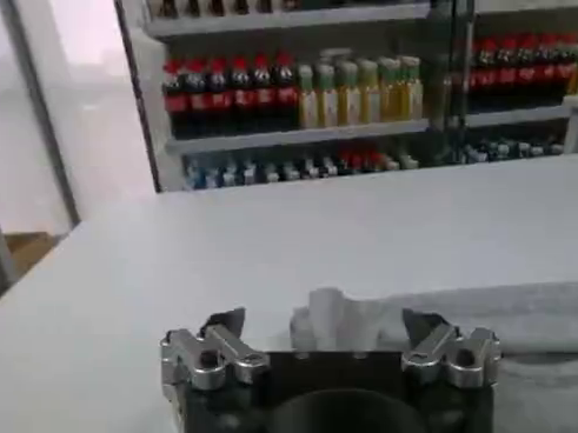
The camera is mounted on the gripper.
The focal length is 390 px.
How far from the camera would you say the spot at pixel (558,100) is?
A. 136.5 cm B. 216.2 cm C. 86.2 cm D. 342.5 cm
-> A.
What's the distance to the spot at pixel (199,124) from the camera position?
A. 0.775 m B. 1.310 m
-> B.
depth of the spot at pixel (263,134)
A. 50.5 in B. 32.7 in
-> A.
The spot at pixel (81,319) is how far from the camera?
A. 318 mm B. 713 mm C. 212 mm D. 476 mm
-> A.
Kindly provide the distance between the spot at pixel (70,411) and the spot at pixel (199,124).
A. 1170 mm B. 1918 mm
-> A.
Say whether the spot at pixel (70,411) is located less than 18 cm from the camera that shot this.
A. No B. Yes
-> A.
